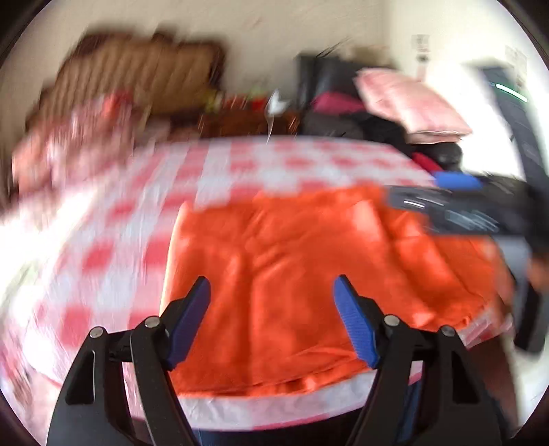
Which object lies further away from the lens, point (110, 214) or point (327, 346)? point (110, 214)
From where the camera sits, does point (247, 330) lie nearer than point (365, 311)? no
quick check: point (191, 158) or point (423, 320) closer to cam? point (423, 320)
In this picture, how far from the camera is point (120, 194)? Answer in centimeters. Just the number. 36.0
